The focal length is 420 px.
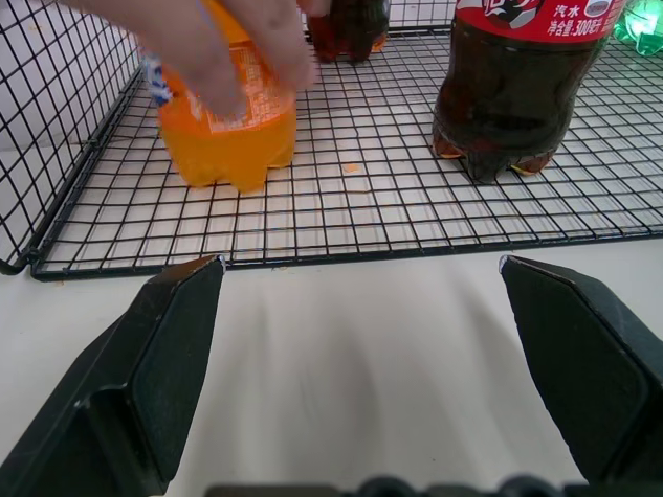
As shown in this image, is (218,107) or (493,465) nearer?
(493,465)

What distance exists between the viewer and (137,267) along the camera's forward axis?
0.17 meters

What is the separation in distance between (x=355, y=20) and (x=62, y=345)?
26.7cm

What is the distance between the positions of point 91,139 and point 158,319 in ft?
0.76

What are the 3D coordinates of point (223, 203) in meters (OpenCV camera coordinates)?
(-0.053, -0.022, 0.203)

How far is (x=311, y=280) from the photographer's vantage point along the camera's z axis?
6.48 inches

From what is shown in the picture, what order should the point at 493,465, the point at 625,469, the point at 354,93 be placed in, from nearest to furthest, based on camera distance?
the point at 625,469 → the point at 493,465 → the point at 354,93

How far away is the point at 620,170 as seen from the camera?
21.5cm

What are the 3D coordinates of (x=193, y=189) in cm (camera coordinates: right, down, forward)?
(-7.1, -3.0, 21.3)

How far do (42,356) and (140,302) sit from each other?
10.0 cm

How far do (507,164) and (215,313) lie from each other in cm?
15.8

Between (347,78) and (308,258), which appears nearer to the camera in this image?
(308,258)

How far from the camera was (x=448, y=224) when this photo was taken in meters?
0.19

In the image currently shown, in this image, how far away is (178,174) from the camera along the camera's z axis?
0.22m

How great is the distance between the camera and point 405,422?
0.403 feet

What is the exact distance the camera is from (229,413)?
4.94 inches

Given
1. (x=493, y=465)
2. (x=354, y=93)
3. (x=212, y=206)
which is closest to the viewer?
(x=493, y=465)

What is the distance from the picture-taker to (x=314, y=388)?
0.431 ft

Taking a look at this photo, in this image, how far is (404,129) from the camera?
0.25 meters

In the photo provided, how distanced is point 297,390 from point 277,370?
0.033ft

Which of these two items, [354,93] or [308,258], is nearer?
[308,258]

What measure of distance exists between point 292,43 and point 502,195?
0.392 ft

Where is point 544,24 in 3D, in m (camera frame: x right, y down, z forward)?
(0.079, -0.083, 0.152)
